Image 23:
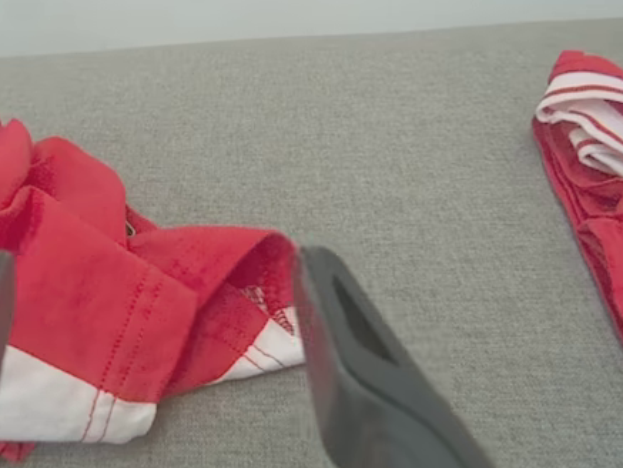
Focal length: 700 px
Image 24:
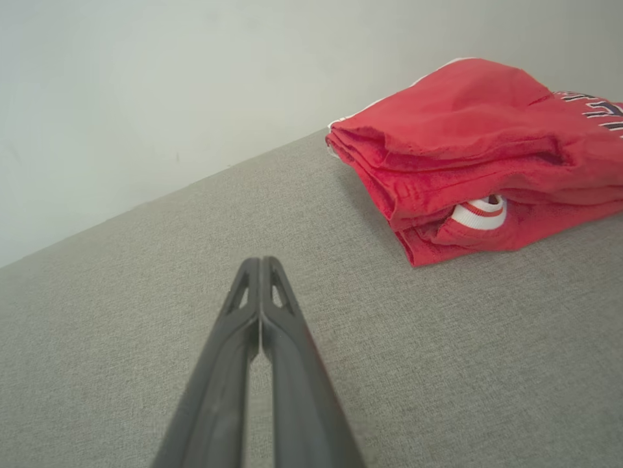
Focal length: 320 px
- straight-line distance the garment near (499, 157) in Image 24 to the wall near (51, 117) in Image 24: 66.8 cm
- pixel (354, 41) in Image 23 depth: 45.5 cm
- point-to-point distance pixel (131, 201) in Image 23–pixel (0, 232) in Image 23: 10.3 cm
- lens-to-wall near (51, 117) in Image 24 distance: 51.1 cm
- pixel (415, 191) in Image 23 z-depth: 30.6 cm
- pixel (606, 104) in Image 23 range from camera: 30.6 cm
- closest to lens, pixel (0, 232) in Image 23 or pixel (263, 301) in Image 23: pixel (0, 232) in Image 23
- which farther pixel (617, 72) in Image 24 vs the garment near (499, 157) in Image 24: pixel (617, 72) in Image 24
